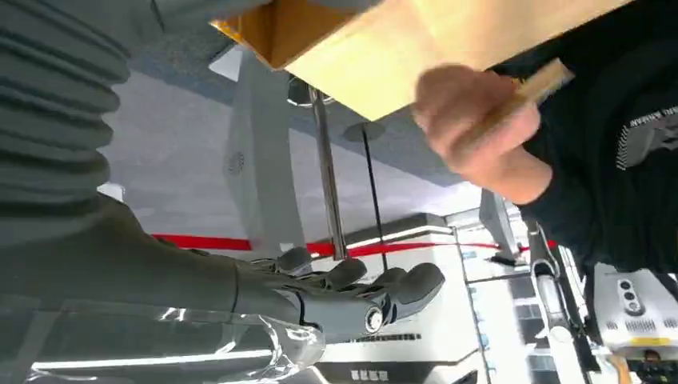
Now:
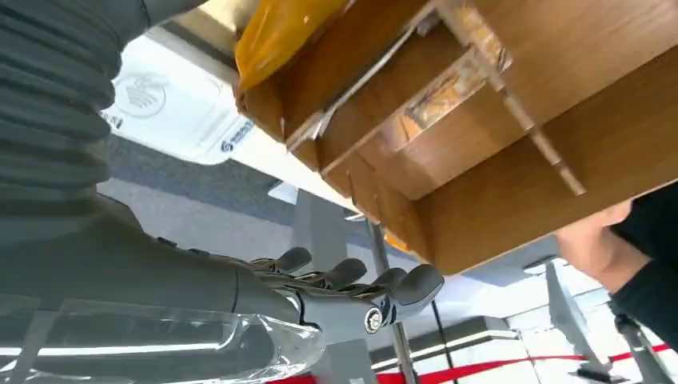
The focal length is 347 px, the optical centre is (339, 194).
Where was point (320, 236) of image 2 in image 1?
[260, 114]
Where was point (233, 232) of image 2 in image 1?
[175, 109]
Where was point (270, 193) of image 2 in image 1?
[211, 66]
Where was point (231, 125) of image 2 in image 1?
out of view
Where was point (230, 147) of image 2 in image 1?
out of view
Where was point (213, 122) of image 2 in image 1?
out of view
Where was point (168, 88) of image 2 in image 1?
out of view
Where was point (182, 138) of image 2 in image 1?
out of view
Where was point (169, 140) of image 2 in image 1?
out of view
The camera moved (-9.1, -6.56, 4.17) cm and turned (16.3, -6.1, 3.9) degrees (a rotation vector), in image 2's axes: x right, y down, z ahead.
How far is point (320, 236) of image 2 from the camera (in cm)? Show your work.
Same point in image 1: (260, 114)
Lens distortion: small
With the camera's turn undone = (260, 114) rotated by (-16.3, 6.1, -3.9) degrees = (298, 219)
Parallax in x = 298 - 320 = -22 px
Pixels from centre = 298 - 339 = -41 px
Depth = (focal length · move right - pixels from centre · move ahead) / parallax = (347 · (-9.1) - (-41) · 4.17) / (-22) = (-3157.7 - (-170.97)) / (-22) = -2986.73 / (-22) = 135.8 cm
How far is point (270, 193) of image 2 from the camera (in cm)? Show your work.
Same point in image 1: (211, 66)
Lens distortion: small
With the camera's turn undone = (211, 66) rotated by (-16.3, 6.1, -3.9) degrees = (253, 179)
Parallax in x = 253 - 270 = -17 px
Pixels from centre = 253 - 339 = -86 px
Depth = (focal length · move right - pixels from centre · move ahead) / parallax = (347 · (-9.1) - (-86) · 4.17) / (-17) = (-3157.7 - (-358.62)) / (-17) = -2799.08 / (-17) = 164.7 cm
